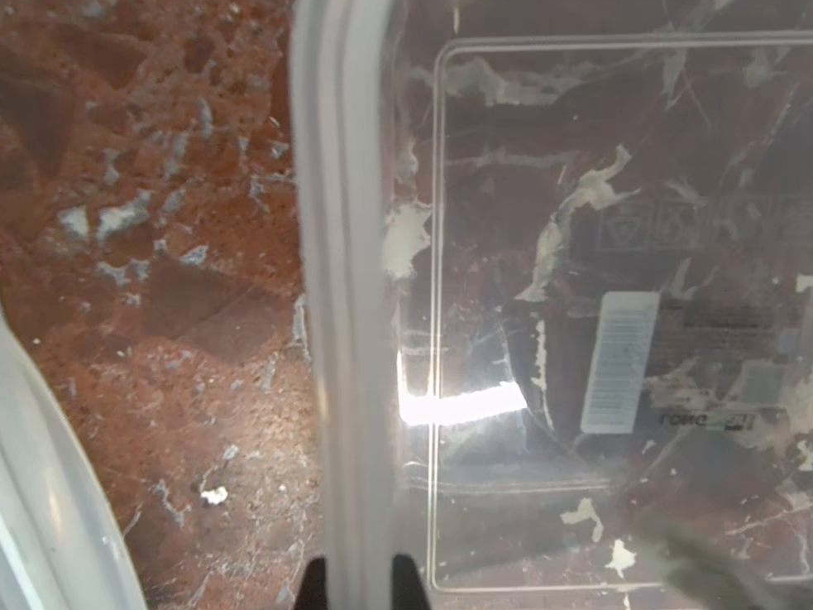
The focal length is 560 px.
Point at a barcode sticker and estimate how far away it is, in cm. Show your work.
Location: (628, 314)
Endpoints: (607, 433), (632, 292)
Size in the image = sqrt((632 - 607)^2 + (433 - 292)^2) = 143 px
Physical size ≈ 4.0 cm
Depth = focal length * physical size / size in the image = 560 * 4.0 / 143 = 15.7 cm
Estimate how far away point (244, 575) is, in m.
0.155
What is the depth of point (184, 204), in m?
0.123
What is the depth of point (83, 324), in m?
0.127
